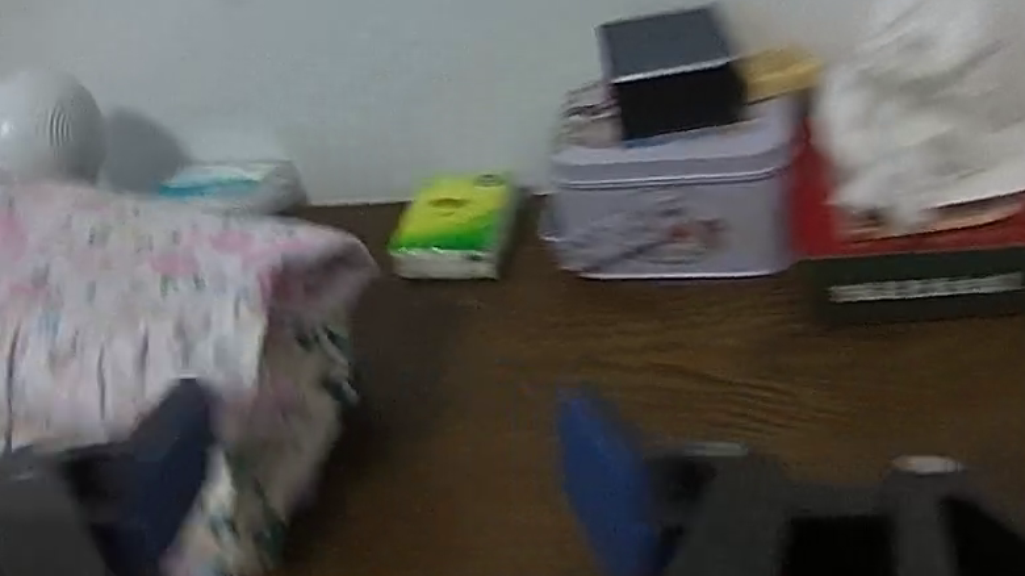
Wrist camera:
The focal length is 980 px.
Of the brown table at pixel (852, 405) and the green tissue pack, which lies nearer to the camera?
A: the brown table
B: the green tissue pack
-> A
how wide would u say the green tissue pack is
A: 5.3 cm
B: 3.2 cm
-> A
